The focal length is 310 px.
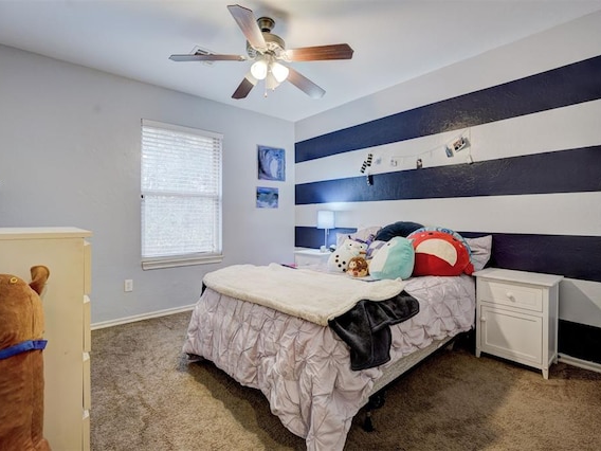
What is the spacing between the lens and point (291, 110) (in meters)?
4.28

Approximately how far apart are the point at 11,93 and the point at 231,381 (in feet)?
9.97

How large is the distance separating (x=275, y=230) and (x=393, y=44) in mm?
2758

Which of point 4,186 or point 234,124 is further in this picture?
point 234,124

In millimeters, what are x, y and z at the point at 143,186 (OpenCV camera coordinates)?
(-1698, -420, 3459)

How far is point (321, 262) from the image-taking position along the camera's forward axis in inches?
149

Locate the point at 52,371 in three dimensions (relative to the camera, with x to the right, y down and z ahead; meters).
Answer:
(-0.90, 0.53, 1.17)

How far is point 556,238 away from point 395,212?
1.46 meters

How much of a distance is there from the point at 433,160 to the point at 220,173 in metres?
2.49

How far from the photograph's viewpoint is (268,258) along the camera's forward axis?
450 centimetres

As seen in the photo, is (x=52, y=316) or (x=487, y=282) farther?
(x=487, y=282)

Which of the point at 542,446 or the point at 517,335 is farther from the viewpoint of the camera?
the point at 517,335

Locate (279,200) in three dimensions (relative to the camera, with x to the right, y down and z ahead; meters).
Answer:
(-0.30, -0.37, 4.63)

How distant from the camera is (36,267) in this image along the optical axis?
1108 mm

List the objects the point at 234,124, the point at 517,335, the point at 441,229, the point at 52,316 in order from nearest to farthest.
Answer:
the point at 52,316
the point at 517,335
the point at 441,229
the point at 234,124

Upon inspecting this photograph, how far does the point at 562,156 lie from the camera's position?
2.33m

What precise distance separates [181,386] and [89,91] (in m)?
2.87

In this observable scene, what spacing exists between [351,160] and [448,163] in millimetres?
1254

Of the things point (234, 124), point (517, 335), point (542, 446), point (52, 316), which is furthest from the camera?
point (234, 124)

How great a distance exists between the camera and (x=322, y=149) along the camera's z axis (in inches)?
172

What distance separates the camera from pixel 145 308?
3465 mm

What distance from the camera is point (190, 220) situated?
3789 millimetres

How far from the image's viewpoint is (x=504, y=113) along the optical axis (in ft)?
8.64
